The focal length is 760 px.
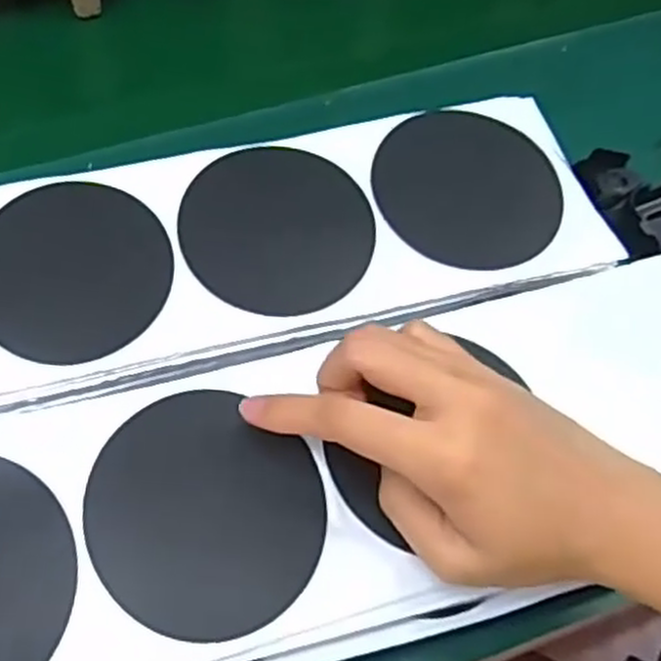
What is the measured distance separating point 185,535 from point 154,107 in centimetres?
41.8

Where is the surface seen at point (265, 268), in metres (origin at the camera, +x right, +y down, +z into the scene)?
(-0.032, -0.030, 0.363)

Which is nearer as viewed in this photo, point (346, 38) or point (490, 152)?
point (490, 152)

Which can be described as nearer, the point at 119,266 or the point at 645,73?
the point at 119,266

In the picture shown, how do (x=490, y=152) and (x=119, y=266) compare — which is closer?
(x=119, y=266)

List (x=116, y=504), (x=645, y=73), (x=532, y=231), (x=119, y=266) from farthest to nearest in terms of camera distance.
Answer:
(x=645, y=73)
(x=532, y=231)
(x=119, y=266)
(x=116, y=504)

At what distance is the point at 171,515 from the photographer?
310 mm

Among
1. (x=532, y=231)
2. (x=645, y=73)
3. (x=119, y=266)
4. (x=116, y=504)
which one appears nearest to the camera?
(x=116, y=504)

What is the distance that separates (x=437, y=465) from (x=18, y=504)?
0.162 meters

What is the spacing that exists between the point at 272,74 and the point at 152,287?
33.7 centimetres

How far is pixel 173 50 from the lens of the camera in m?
0.598

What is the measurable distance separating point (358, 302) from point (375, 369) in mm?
88

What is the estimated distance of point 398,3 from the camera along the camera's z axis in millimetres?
605

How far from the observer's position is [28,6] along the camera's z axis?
551 mm

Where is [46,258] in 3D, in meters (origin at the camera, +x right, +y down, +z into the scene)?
(-0.135, -0.034, 0.346)

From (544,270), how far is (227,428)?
173 millimetres

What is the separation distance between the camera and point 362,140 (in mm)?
397

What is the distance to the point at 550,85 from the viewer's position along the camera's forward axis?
53.7cm

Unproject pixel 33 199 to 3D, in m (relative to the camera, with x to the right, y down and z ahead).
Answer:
(-0.148, -0.065, 0.360)

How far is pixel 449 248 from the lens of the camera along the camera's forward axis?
1.253 ft

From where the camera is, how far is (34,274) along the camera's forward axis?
342 mm

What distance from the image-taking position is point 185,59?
60.4 cm

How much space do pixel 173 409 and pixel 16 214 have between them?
0.129m
